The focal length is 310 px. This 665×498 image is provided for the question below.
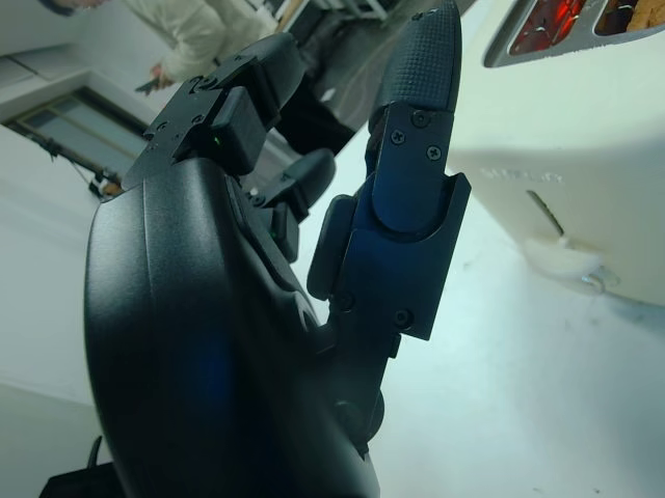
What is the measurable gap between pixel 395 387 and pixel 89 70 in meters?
2.540

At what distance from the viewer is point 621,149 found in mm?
61

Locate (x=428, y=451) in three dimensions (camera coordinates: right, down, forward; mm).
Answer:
(57, 116, 168)

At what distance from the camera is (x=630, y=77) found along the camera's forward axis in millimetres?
61

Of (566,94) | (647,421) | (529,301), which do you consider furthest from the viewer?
(529,301)

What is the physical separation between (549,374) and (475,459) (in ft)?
0.180

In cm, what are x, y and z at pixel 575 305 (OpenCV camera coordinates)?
(11.5, 3.0, 14.1)

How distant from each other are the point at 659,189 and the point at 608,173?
0.39 inches

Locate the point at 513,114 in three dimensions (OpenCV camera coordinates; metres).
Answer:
(0.050, -0.033, 0.081)

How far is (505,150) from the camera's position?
0.080 meters

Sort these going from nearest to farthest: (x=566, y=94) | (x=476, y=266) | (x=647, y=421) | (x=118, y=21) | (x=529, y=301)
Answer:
(x=566, y=94) → (x=647, y=421) → (x=529, y=301) → (x=476, y=266) → (x=118, y=21)

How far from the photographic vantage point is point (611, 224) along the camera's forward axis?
82 millimetres

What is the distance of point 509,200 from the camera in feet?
0.332

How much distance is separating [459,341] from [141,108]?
96.69 inches

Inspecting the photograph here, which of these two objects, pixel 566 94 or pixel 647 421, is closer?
pixel 566 94

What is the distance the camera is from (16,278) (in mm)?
914

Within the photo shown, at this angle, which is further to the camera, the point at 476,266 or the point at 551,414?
the point at 476,266

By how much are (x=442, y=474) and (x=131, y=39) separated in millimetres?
2490

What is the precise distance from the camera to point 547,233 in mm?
107

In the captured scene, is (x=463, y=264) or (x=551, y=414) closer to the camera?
(x=551, y=414)

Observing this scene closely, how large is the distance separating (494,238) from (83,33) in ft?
8.529

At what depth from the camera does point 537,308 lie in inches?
6.02

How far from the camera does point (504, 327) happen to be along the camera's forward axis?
0.163m
